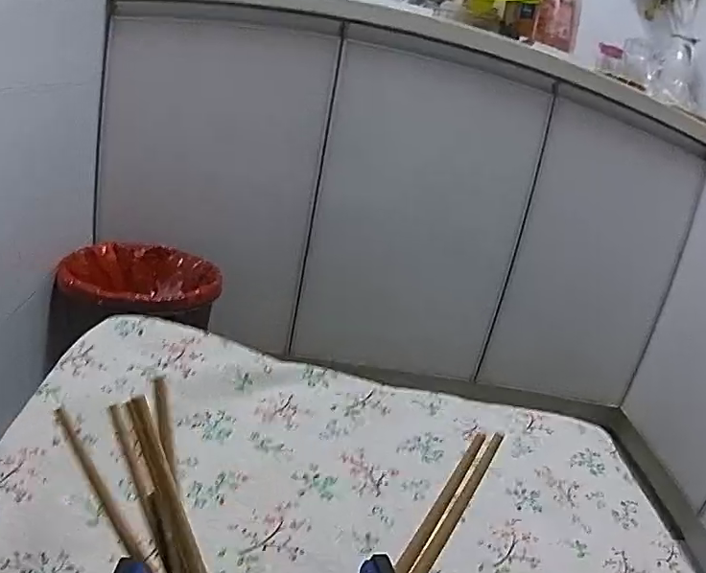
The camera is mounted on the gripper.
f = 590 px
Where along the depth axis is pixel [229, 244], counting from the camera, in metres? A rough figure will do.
That's 1.06 metres.
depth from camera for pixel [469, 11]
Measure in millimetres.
About 1356 millimetres.
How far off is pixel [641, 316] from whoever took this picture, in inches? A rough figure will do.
The depth is 48 inches.
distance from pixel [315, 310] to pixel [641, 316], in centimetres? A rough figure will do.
About 73 centimetres, straight-line.
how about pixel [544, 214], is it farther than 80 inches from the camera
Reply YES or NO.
NO
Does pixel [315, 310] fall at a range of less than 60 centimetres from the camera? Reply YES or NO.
NO
